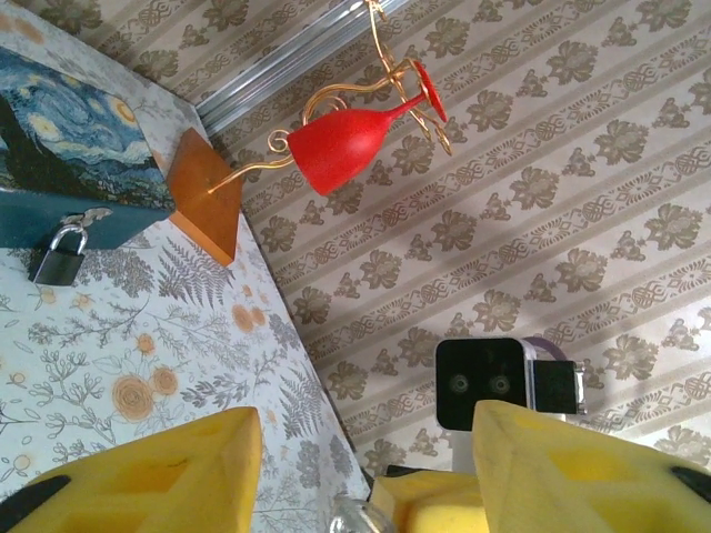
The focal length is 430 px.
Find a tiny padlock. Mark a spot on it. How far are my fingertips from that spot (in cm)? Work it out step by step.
Where the fingertips would meet: at (367, 425), depth: about 9.4 cm
Tiny padlock: at (58, 269), depth: about 33.2 cm
Forward = object depth - fingertip depth = 33.2 - 9.4 = 23.8 cm
Right of the fingertips: about -23.5 cm
Down from the fingertips: about -3.3 cm
Distance = sqrt(forward^2 + right^2 + down^2) = sqrt(23.8^2 + (-23.5)^2 + (-3.3)^2) = 33.6 cm
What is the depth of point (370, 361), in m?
0.717
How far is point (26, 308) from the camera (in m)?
0.315
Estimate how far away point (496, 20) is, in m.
0.677
